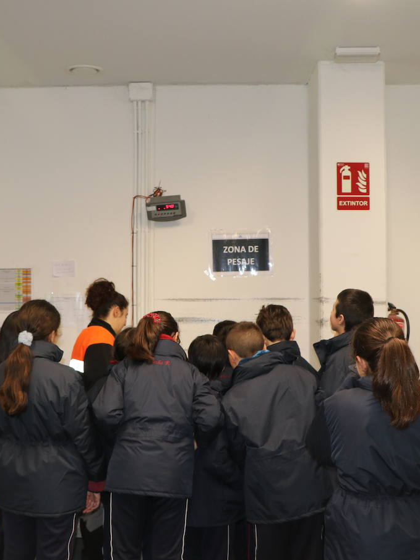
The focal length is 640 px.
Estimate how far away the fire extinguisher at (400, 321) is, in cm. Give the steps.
Edges: (387, 303), (410, 333)
Real size ≈ 25.2 cm
Apparent size = √((410 - 387)² + (333 - 303)²) = 38 px
Depth = focal length × real size / apparent size = 640 × 25.2 / 38 = 424.4 cm
